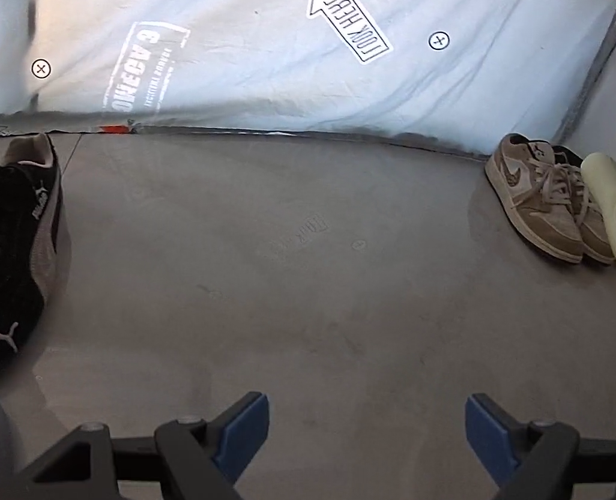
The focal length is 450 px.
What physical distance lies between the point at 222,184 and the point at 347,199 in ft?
0.509

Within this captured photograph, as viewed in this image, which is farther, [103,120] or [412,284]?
[103,120]

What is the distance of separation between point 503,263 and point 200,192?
1.250ft

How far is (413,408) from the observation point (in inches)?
13.87

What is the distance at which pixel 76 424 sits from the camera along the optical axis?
0.284 m

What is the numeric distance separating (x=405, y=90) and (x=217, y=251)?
373 millimetres

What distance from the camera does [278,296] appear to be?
417 millimetres

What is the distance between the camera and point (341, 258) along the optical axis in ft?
1.560

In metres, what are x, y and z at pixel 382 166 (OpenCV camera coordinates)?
(0.105, -0.122, 0.636)

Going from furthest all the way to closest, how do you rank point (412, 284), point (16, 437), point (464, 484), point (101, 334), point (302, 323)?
point (412, 284) → point (302, 323) → point (101, 334) → point (464, 484) → point (16, 437)

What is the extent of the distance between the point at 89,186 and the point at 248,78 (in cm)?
25.0

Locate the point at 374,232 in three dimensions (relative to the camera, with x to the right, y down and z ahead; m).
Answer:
(0.077, -0.021, 0.519)

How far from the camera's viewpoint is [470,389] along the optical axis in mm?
377

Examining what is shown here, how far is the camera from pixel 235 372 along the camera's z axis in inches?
13.71

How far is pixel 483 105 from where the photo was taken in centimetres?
66.6

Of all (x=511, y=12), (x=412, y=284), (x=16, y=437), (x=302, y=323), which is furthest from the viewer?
(x=511, y=12)

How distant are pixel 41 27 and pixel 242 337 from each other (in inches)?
19.21

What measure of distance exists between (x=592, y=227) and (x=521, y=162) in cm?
14.8

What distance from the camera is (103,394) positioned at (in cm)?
30.7

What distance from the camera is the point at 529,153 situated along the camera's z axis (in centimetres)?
60.4

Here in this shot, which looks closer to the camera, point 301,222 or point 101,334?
point 101,334

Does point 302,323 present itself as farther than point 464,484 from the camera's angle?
Yes

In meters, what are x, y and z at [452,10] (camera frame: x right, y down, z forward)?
(0.183, -0.330, 0.523)
